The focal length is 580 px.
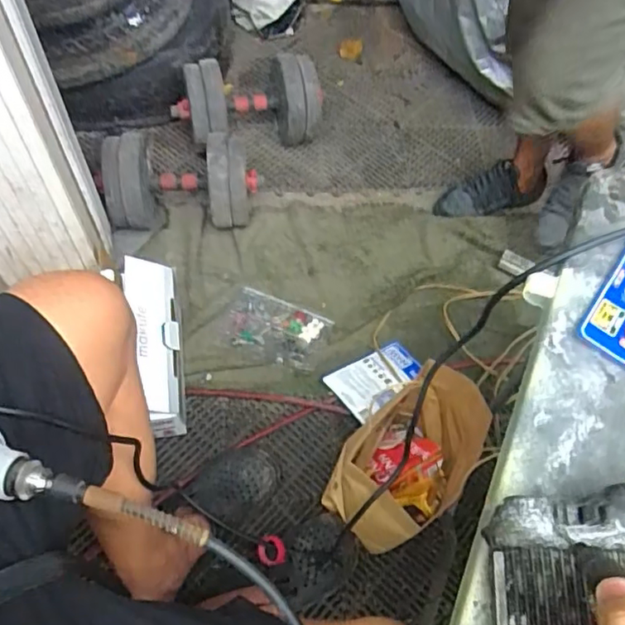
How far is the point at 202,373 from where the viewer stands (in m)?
1.124

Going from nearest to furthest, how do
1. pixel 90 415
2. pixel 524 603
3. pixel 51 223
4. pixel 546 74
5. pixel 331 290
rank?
pixel 524 603 < pixel 90 415 < pixel 546 74 < pixel 51 223 < pixel 331 290

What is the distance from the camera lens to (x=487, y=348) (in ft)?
3.885

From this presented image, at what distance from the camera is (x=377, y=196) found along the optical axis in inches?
56.06

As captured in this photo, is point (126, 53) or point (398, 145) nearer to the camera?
point (126, 53)

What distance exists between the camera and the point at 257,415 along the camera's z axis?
1077 millimetres

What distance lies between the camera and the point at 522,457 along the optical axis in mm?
433

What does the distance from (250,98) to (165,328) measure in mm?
632

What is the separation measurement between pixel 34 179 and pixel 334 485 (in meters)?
0.670

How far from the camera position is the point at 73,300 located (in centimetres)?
58.6

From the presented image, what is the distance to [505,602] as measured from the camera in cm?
33.9

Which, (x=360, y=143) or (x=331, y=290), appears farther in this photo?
(x=360, y=143)

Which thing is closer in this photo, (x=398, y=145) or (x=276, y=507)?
(x=276, y=507)

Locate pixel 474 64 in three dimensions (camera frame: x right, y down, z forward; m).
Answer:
(0.376, -0.566, 1.404)

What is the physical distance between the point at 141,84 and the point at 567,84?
91.3cm

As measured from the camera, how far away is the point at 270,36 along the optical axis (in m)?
1.691

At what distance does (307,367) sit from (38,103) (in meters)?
0.606

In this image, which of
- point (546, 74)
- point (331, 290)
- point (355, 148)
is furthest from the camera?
point (355, 148)

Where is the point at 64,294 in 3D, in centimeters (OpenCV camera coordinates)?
(-24.7, -1.6, 58.8)

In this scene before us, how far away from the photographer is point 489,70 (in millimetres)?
1395

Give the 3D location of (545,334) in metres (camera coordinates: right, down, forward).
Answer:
(0.199, 0.020, 0.493)

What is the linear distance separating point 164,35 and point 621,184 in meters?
1.056

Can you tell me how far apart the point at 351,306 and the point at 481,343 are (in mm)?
278
